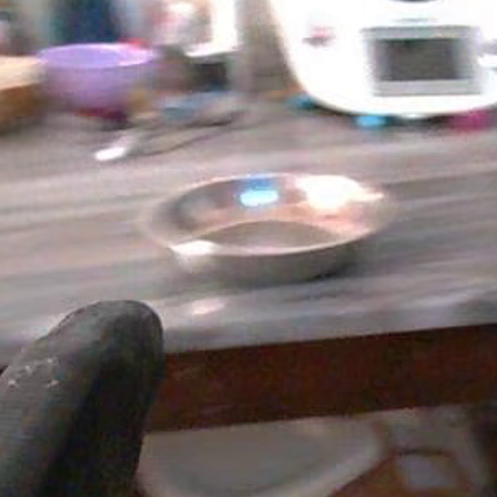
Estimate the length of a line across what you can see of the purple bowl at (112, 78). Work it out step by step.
Actual span: about 11.7 cm
Edge pixels: (46, 78), (151, 78)
Span in pixels = 151 - 46 = 105 px
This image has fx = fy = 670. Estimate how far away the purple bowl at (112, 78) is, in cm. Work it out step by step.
Depth = focal length * actual span / span in pixels = 670 * 11.7 / 105 = 74.7 cm
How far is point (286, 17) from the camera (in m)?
0.720
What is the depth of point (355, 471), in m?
0.867
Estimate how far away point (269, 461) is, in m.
0.861
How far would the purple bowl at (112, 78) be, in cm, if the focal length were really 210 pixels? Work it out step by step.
Depth = focal length * actual span / span in pixels = 210 * 11.7 / 105 = 23.4 cm
